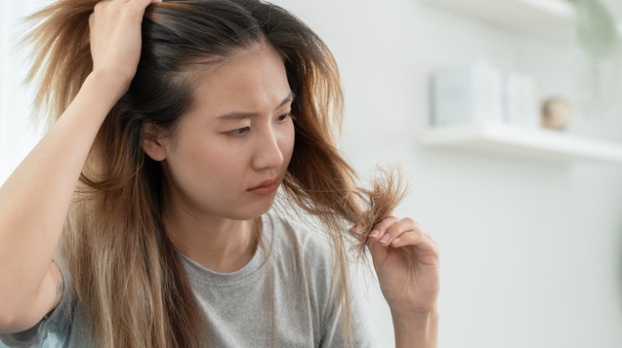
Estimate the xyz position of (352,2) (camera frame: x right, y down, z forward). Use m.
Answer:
(0.12, -0.48, 2.20)

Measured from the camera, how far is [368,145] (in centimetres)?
222

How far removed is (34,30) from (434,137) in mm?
1429

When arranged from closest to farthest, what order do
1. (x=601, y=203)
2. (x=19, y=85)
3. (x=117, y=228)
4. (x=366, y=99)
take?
(x=117, y=228) < (x=19, y=85) < (x=366, y=99) < (x=601, y=203)

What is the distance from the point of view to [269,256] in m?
1.33

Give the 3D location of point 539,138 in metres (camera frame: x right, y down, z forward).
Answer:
(0.73, -0.11, 2.50)

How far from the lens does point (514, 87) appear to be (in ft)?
8.23

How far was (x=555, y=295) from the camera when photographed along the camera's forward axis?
291 centimetres

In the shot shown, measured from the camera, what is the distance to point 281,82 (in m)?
1.14

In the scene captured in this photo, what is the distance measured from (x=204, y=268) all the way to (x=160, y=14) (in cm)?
41

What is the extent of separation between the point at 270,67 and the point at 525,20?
1.83m

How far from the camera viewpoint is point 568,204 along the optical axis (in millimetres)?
3008

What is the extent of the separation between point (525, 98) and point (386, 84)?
55cm

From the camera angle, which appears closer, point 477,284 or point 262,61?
point 262,61

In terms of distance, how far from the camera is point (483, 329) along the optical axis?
2.57 m

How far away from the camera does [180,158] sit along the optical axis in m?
1.14

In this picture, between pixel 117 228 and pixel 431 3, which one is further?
pixel 431 3

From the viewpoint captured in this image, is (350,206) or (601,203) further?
(601,203)

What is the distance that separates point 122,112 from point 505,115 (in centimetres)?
157

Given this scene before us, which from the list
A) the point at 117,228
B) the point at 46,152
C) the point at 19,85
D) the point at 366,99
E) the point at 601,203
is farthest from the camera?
the point at 601,203

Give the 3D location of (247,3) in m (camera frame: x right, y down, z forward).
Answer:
(-0.10, -0.26, 1.18)

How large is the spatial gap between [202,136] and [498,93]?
5.04 ft

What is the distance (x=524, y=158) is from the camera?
9.16 ft
